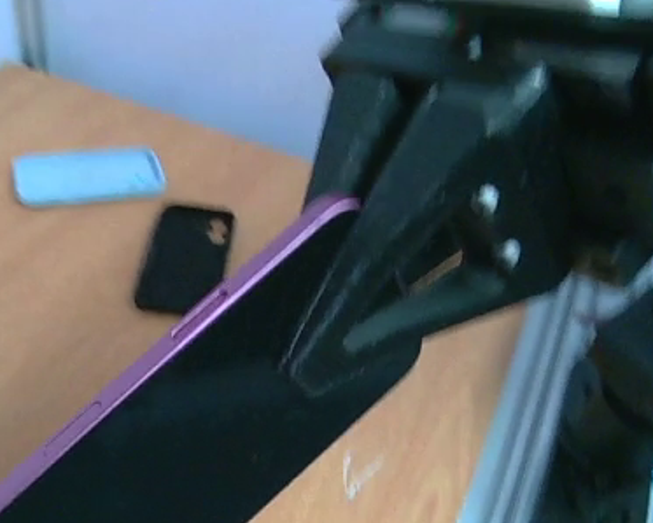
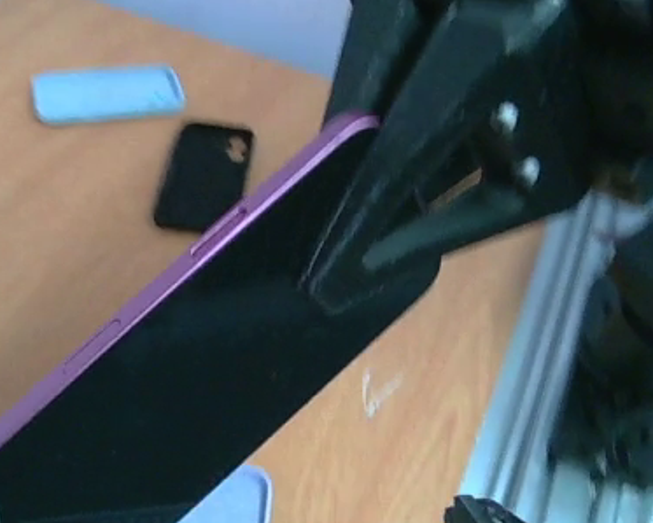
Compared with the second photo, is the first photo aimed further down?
No

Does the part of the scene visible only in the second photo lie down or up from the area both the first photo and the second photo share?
Down

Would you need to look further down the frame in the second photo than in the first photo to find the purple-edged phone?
No

